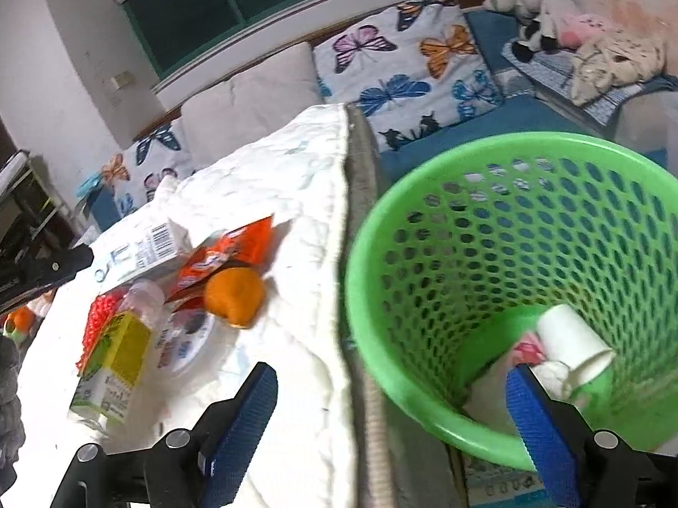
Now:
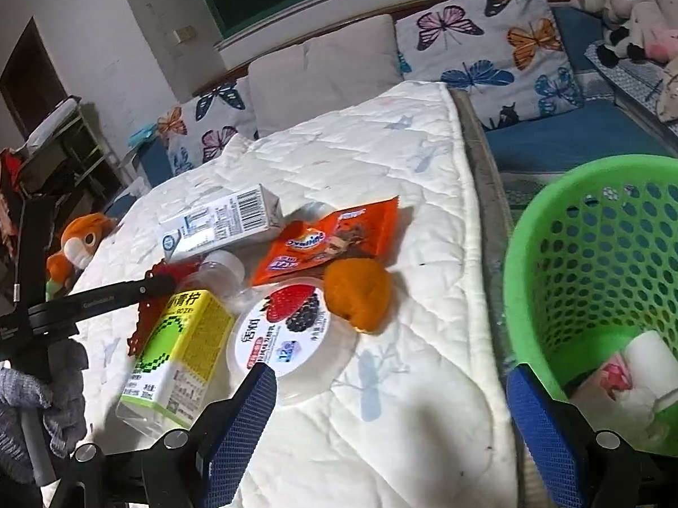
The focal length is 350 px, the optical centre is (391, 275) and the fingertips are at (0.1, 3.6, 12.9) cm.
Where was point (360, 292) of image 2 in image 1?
[231, 294]
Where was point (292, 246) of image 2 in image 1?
[195, 268]
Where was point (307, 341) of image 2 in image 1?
[197, 339]
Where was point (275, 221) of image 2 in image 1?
[185, 249]
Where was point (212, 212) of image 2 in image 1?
[132, 246]
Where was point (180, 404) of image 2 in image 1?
[112, 404]
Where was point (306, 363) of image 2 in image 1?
[196, 357]
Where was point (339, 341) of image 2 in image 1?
[222, 337]
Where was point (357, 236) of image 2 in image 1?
[235, 249]
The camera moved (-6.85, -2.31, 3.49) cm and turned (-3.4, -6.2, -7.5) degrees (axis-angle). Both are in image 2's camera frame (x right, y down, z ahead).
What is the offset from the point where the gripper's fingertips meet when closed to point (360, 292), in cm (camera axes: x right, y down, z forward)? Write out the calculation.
Same point in image 1: (231, 294)
Lens distortion: too large to triangulate
Depth by eye: about 20.1 cm
Right of the camera = (x - centre x) * depth / focal length = (360 - 391) * 20.1 / 350 = -1.8 cm
Down from the camera = (y - centre y) * depth / focal length = (292 - 275) * 20.1 / 350 = 1.0 cm
From the fingertips = (right, down, depth) - fingertips = (-1.8, 1.0, 20.1) - (0.1, 3.6, 12.9) = (-1.9, -2.6, 7.2) cm
Would the fingertips close on that exact spot? no
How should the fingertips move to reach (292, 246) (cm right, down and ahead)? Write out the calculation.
Same point in image 1: (195, 268)
Lens distortion: too large to triangulate
Depth by eye: about 27.3 cm
Right of the camera: about -8.0 cm
Down from the camera: about -2.3 cm
From the fingertips = (right, down, depth) - fingertips = (-8.0, -2.3, 27.3) - (0.1, 3.6, 12.9) = (-8.1, -5.9, 14.4) cm
Would the fingertips close on that exact spot? no
